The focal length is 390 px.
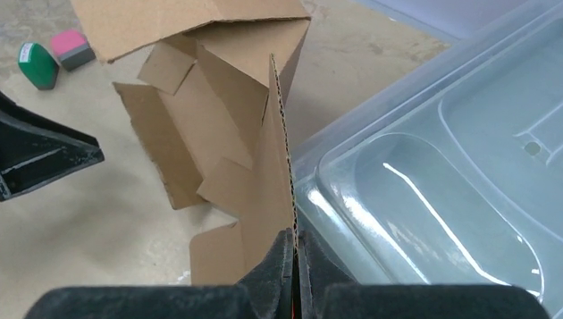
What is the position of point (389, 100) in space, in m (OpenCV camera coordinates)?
(0.076, -0.042, 0.270)

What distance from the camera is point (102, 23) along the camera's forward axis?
189 millimetres

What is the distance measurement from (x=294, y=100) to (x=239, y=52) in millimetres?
323

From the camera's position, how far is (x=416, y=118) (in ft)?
0.840

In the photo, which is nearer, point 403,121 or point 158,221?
point 403,121

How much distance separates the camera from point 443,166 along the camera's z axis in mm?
238

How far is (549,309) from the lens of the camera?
7.81 inches

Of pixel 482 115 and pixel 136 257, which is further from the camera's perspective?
pixel 136 257

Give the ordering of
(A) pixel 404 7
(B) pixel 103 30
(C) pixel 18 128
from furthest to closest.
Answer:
(A) pixel 404 7 → (C) pixel 18 128 → (B) pixel 103 30

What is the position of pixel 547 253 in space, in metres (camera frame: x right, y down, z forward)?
(0.152, 0.054, 0.212)

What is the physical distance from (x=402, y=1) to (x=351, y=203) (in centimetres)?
48.4

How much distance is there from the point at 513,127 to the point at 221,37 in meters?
0.199

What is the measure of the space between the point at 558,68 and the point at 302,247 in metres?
0.272

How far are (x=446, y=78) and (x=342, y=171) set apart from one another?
111 millimetres

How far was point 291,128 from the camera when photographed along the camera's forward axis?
503 mm

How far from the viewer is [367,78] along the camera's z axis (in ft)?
1.768

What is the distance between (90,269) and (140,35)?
0.328 meters

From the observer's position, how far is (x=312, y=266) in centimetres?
10.0

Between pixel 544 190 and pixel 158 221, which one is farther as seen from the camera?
pixel 158 221

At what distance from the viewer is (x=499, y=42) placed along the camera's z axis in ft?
0.951

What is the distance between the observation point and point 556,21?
298 mm

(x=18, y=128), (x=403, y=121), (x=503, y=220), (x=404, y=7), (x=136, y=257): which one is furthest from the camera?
(x=404, y=7)

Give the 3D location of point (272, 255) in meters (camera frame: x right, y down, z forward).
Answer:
(-0.003, 0.027, 0.111)
